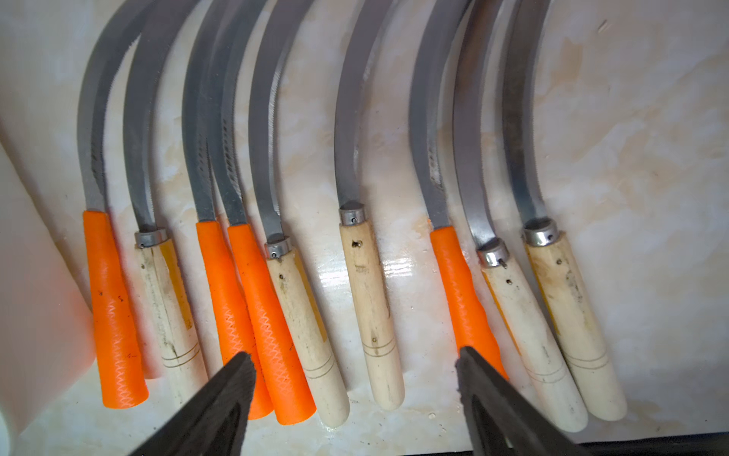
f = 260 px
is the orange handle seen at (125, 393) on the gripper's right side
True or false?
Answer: false
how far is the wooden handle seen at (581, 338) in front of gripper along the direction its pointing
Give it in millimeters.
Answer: roughly 49 millimeters
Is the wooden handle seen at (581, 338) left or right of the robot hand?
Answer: right
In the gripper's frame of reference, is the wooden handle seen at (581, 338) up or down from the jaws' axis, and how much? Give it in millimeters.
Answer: 43 millimeters down
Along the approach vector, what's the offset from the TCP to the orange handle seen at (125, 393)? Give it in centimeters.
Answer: roughly 5.6 centimeters
